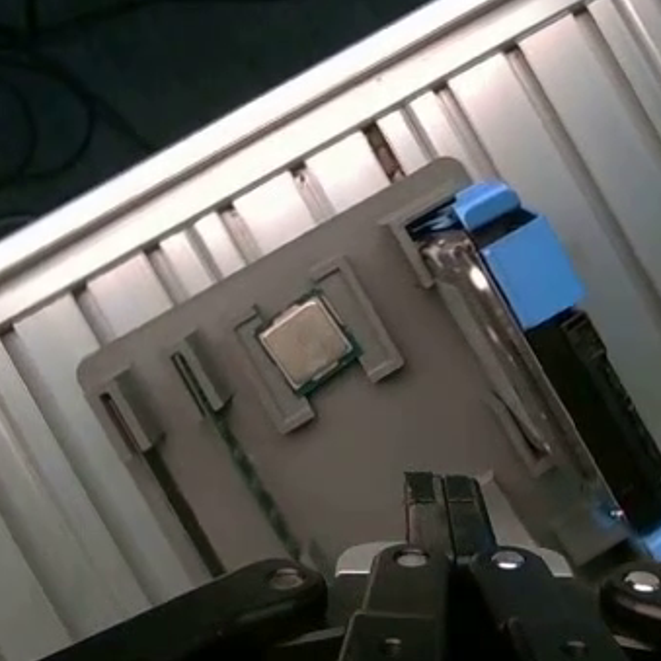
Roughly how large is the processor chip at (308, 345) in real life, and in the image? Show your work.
Physical size ≈ 3.5 cm
Edges: (285, 312), (329, 375)
Size in the image = √((329 - 285)² + (375 - 312)²) = 77 px
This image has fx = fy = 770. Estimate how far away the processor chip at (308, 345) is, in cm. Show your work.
Depth = focal length · physical size / size in the image = 770 · 3.5 / 77 = 35.0 cm
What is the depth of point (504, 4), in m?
0.380
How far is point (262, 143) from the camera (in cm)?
37.3
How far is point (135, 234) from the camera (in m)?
0.369
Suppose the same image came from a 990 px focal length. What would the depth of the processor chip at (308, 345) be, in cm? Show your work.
Depth = focal length · physical size / size in the image = 990 · 3.5 / 77 = 45.0 cm
